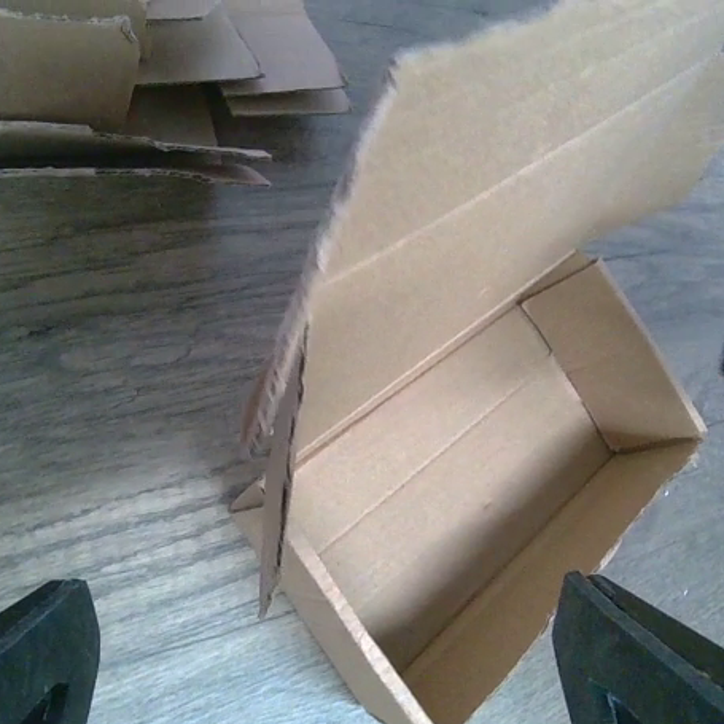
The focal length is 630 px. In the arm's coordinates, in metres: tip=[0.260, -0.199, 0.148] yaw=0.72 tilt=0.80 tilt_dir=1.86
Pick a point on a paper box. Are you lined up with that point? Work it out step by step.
Paper box: at (470, 409)
Going straight down, the gripper lands at: (173, 587)
Offset right in the image ≈ 0.130 m
Offset up in the image ≈ 0.076 m
Image right, in the arm's axes = (cos(yaw), sin(yaw)) = (cos(0.72), sin(0.72)) = (0.752, 0.659)
Image up, in the arm's axes = (-sin(yaw), cos(yaw)) = (-0.659, 0.752)
Move = offset right * image right + offset up * image up = 0.130 * (0.752, 0.659) + 0.076 * (-0.659, 0.752) = (0.048, 0.143) m
New position = tip + move = (0.260, -0.199) + (0.048, 0.143) = (0.308, -0.056) m
Distance to move = sqrt(0.048^2 + 0.143^2) = 0.151 m
Lined up (within 0.02 m)? 0.151 >= 0.02, so no
